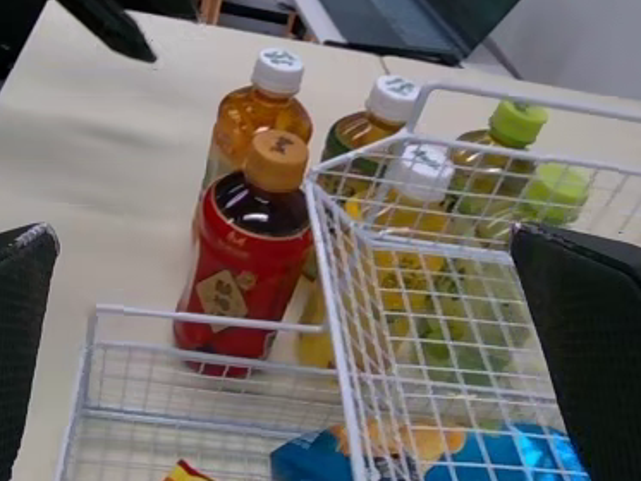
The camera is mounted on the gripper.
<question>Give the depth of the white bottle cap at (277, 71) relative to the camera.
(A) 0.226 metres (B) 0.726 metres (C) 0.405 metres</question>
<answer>C</answer>
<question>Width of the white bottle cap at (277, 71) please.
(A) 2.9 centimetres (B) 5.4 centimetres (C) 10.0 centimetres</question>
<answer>A</answer>
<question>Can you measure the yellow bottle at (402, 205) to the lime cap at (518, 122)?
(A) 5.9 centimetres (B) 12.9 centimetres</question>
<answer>B</answer>
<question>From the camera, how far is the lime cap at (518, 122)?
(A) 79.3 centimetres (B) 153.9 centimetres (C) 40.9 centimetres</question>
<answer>C</answer>
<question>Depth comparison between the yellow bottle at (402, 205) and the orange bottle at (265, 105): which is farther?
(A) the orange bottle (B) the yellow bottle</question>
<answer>A</answer>
